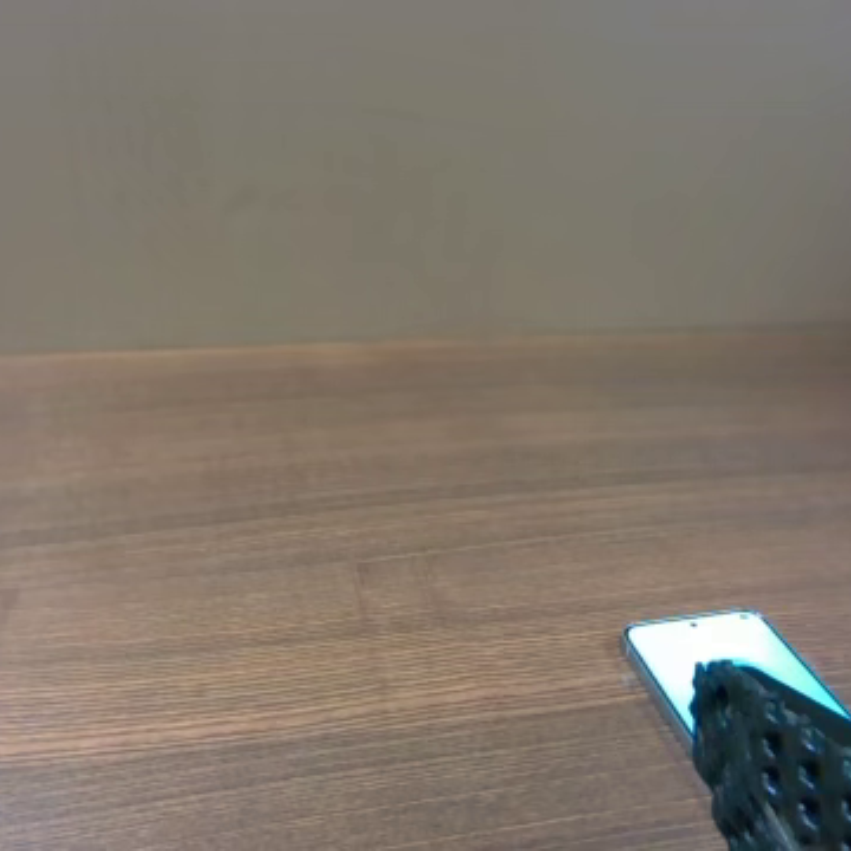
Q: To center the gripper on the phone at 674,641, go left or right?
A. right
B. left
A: A
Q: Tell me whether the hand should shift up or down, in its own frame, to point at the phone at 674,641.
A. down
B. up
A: A
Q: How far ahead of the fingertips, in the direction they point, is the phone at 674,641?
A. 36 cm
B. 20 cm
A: B
